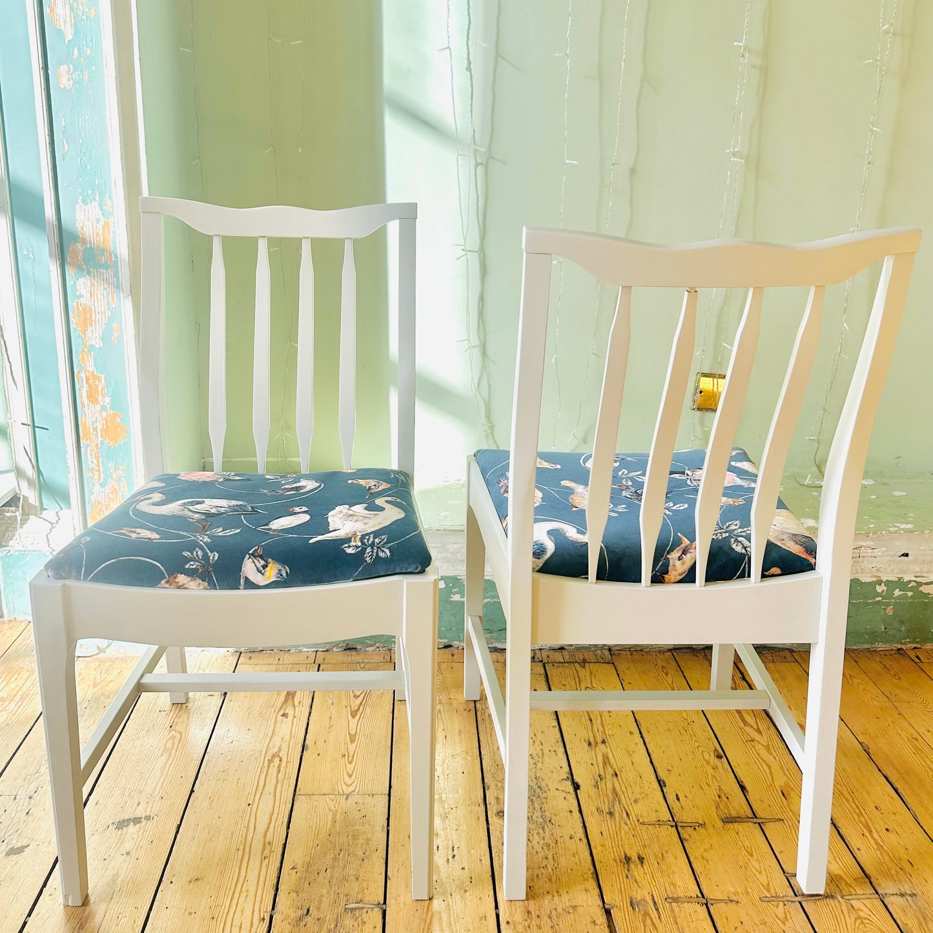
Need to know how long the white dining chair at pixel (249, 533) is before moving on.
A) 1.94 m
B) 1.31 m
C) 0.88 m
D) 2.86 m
C
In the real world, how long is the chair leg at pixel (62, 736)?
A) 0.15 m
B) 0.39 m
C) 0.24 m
B
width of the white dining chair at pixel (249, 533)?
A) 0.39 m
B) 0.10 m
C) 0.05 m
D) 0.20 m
A
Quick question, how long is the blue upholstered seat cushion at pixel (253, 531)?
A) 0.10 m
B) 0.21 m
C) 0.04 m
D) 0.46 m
D
